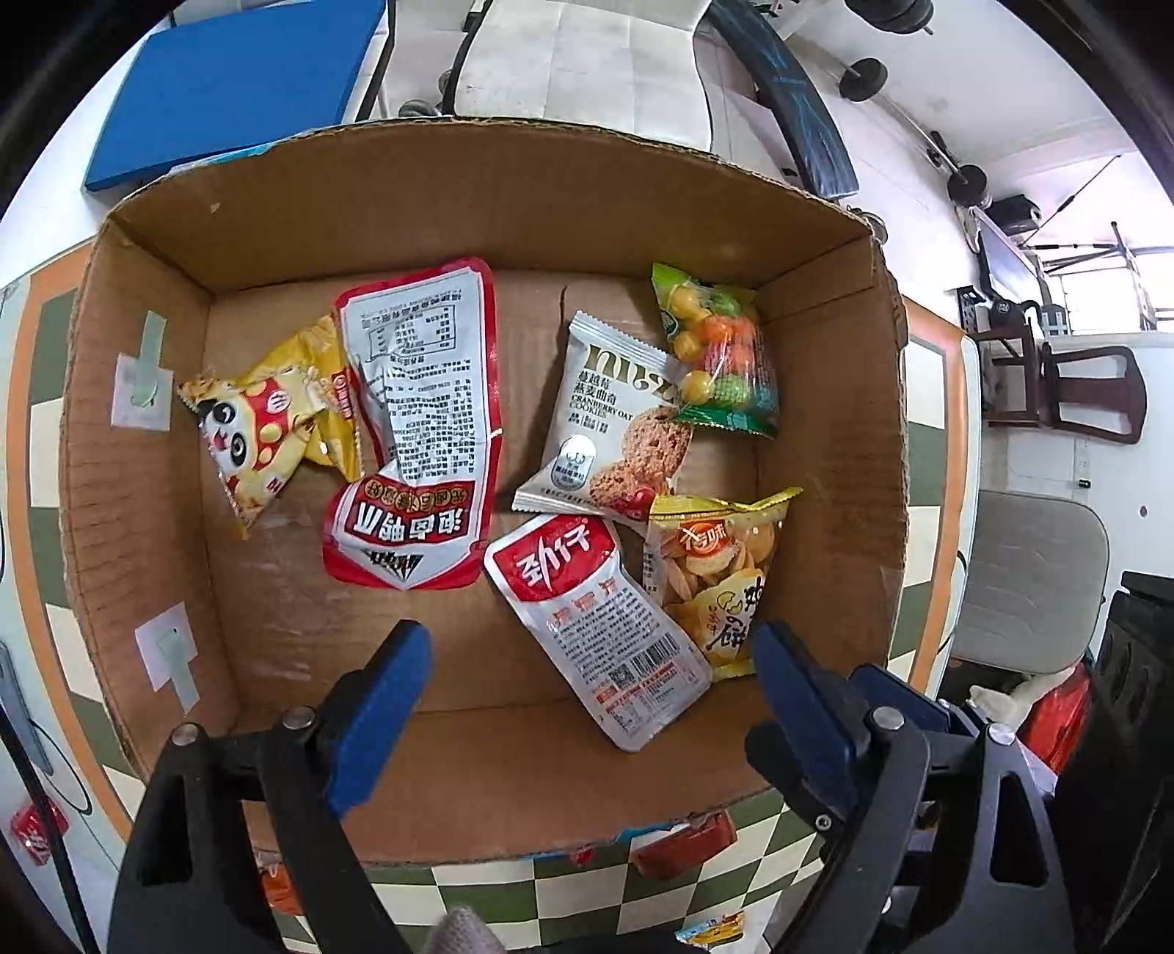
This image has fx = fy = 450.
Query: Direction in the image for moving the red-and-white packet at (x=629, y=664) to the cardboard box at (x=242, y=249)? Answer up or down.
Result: Up.
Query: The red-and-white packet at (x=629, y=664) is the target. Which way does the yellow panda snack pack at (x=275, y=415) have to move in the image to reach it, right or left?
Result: Right.
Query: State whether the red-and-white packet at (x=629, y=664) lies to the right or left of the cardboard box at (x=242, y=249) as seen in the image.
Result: Right.
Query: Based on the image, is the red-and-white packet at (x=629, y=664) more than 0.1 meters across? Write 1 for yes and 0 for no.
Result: 0
